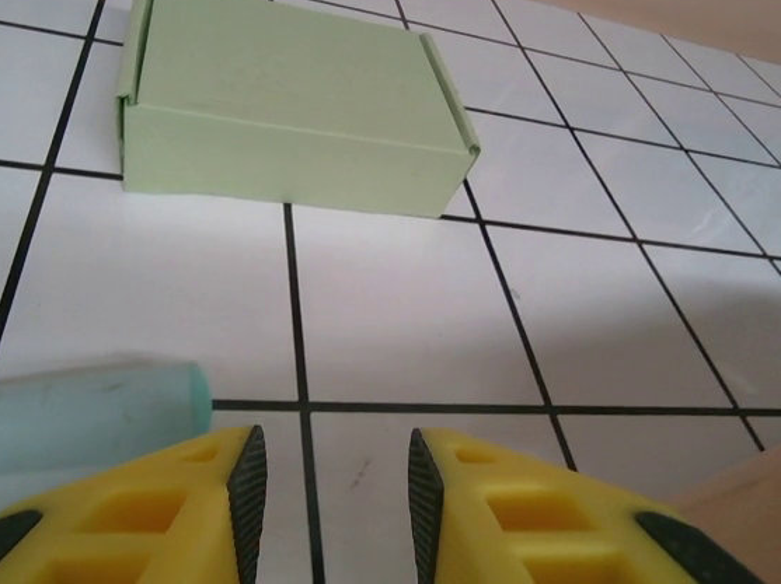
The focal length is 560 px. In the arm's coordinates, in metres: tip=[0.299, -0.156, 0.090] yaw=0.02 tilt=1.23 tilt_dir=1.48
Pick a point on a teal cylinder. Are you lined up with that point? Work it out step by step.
Teal cylinder: pixel (38, 416)
Where the gripper would land if it went straight down: (247, 570)
Offset right in the image ≈ -0.065 m
Offset up in the image ≈ 0.034 m
Image right, in the arm's axes = (cos(yaw), sin(yaw)) = (cos(0.02), sin(0.02)) = (1.000, 0.020)
Image up, in the arm's axes = (-sin(yaw), cos(yaw)) = (-0.020, 1.000)
Move = offset right × image right + offset up × image up = -0.065 × (1.000, 0.020) + 0.034 × (-0.020, 1.000) = (-0.066, 0.033) m
Target = tip + move = (0.299, -0.156) + (-0.066, 0.033) = (0.233, -0.123) m
Distance to move = √((-0.066)² + 0.033²) = 0.074 m
Lined up (within 0.02 m)? 0.074 ≥ 0.02, so no
